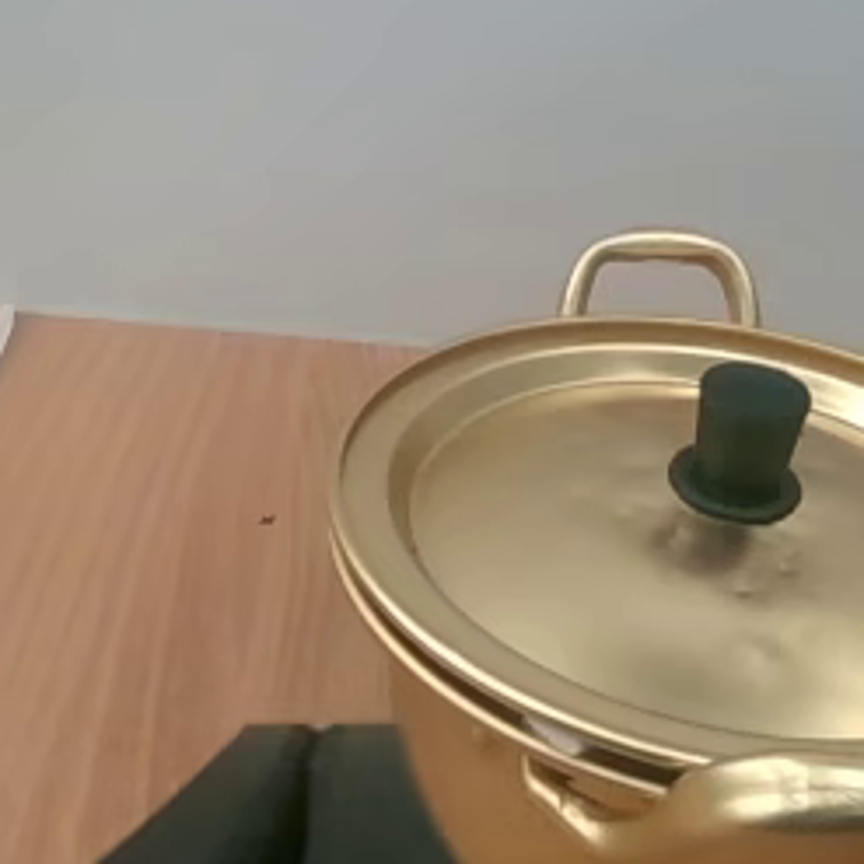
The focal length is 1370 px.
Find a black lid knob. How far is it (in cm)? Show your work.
Location: (736, 477)
Edges: (729, 517), (751, 365)
Size in the image = √((751 - 729)² + (517 - 365)²) = 154 px
True size ≈ 3.1 cm
Distance from the camera = focal length · true size / size in the image = 1370 · 3.1 / 154 = 27.6 cm
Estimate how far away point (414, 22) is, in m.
0.441
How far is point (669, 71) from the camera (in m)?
0.448
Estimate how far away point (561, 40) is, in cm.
44.3
